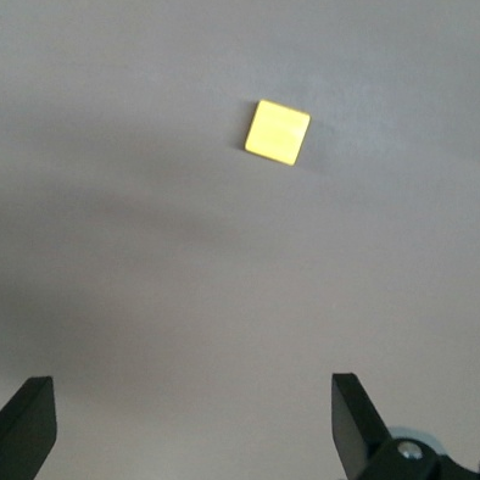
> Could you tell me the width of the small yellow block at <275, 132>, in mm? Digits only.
54
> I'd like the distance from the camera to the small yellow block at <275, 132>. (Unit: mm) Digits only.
443
